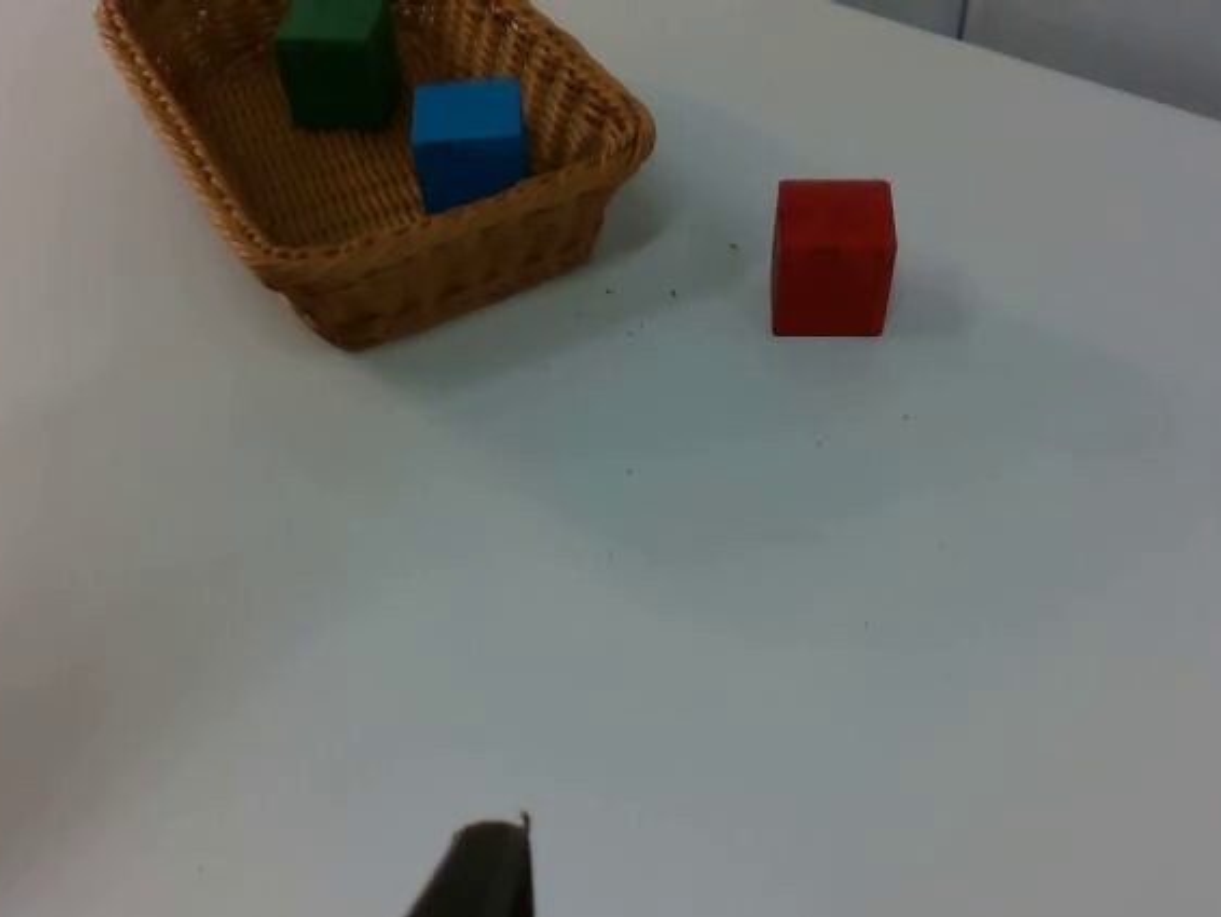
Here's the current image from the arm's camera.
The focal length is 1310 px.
Q: Could a parallel gripper set to 3.2 centimetres close around the red cube seen at (835, 225)?
A: No B: Yes
A: A
Q: Which is nearest the camera out of the red cube seen at (835, 225) and the green cube seen at (337, 44)?
A: the green cube B: the red cube
A: B
